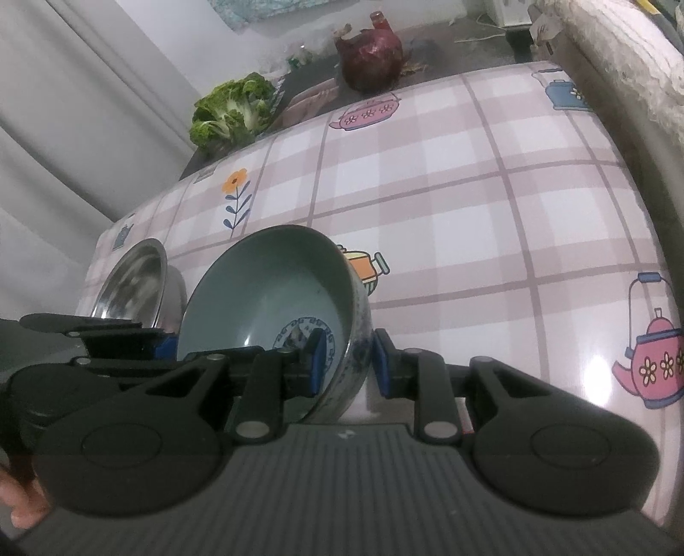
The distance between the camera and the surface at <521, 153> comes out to 19.2 cm.
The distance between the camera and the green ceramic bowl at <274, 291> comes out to 18.1 cm.
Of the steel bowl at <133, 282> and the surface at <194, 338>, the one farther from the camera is the steel bowl at <133, 282>.
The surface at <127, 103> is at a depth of 121.1 cm.
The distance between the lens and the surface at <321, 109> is 45.0 cm.
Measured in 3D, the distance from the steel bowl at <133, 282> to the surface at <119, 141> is 140.7 cm.
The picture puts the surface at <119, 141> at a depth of 120.5 cm.
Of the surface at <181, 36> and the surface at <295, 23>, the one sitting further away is the surface at <295, 23>.
